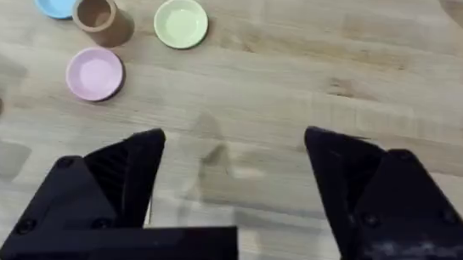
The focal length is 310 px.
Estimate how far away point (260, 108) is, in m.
0.454
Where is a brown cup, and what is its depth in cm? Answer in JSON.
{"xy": [114, 31], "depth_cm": 42.8}
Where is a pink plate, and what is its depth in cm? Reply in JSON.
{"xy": [95, 66], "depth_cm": 45.2}
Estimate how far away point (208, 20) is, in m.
0.472
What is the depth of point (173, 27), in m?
0.465
